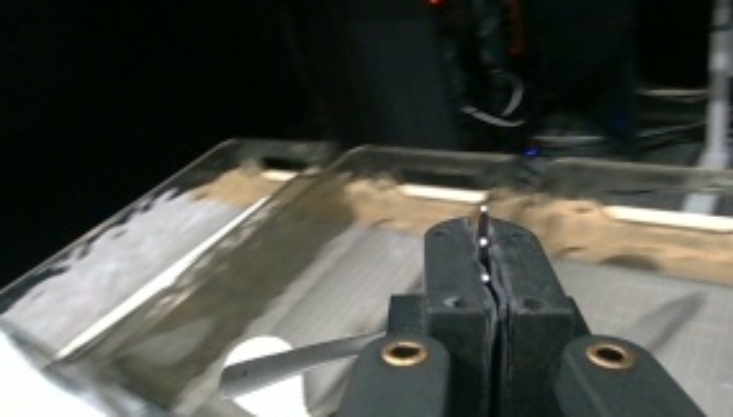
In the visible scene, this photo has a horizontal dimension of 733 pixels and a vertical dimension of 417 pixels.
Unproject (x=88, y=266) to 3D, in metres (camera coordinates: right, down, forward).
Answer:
(-0.234, 0.050, 0.496)

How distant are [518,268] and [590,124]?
5.411 feet

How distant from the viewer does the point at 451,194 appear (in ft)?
1.463

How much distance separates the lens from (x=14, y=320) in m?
0.456

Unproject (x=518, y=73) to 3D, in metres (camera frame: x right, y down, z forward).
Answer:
(0.483, -0.428, 1.743)

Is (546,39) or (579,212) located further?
(546,39)

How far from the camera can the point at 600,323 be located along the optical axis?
13.29 inches

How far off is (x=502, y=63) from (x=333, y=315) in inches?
57.52

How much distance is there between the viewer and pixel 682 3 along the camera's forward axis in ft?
5.258

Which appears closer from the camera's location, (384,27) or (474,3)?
(384,27)

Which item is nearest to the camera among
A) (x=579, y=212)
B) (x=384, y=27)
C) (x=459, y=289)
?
(x=459, y=289)

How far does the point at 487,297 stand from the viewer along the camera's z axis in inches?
3.14

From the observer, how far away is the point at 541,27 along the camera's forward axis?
163.2 cm

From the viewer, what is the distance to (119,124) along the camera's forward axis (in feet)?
3.421

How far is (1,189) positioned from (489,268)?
97.8cm

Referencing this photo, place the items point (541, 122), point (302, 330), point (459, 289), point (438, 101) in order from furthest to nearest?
1. point (541, 122)
2. point (438, 101)
3. point (302, 330)
4. point (459, 289)

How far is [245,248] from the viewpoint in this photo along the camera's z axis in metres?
0.413

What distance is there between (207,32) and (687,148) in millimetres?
1312

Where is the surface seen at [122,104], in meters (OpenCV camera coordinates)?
(-0.432, -0.185, 1.045)

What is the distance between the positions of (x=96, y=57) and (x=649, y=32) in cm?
155.7

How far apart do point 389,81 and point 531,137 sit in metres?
0.636

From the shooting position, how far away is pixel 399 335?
72mm

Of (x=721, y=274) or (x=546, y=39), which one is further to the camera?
(x=546, y=39)
